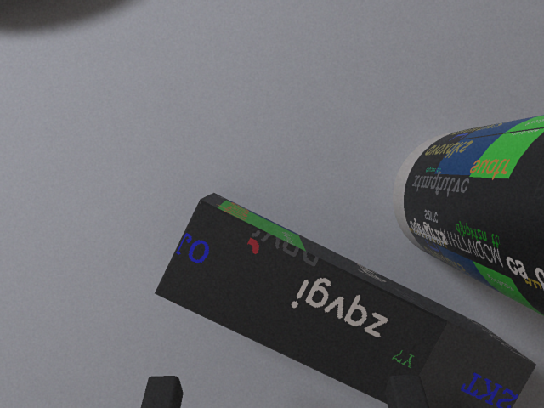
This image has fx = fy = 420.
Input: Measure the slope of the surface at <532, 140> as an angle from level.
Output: Roughly 90°.
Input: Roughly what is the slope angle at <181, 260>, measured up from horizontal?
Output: Roughly 0°.
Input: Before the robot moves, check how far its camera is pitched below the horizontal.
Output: Roughly 85°.
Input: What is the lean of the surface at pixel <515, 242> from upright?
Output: Roughly 0°.
